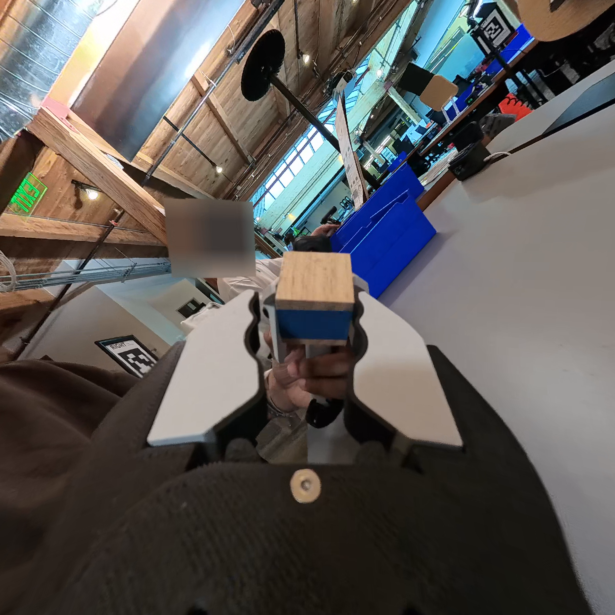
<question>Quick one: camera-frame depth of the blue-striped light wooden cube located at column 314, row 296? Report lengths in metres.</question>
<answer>0.127</answer>
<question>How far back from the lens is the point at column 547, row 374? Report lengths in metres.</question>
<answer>0.161</answer>
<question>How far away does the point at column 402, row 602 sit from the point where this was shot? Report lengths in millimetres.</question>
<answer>38</answer>
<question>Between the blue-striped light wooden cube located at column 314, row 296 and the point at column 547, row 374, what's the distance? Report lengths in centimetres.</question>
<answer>15.8</answer>
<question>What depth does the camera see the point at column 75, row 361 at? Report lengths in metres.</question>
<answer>3.640</answer>
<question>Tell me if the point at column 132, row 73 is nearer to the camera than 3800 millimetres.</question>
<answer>yep</answer>
